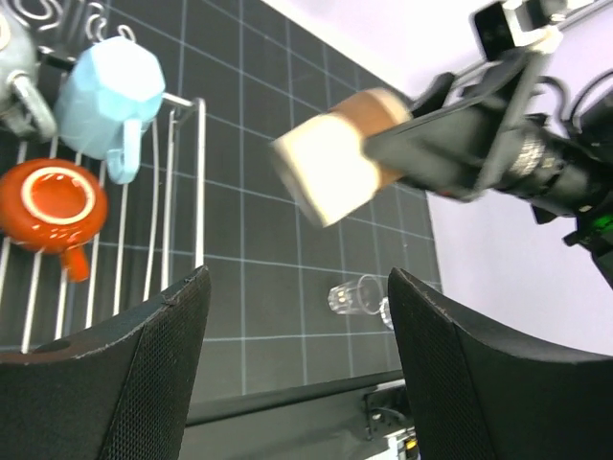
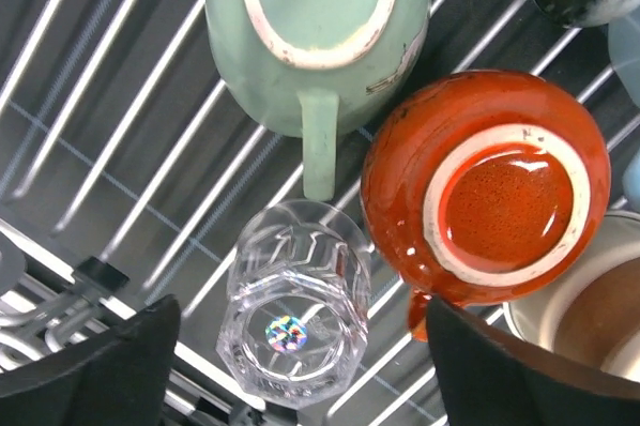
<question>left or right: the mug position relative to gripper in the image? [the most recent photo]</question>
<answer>Right</answer>
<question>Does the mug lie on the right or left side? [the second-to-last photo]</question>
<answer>Left</answer>
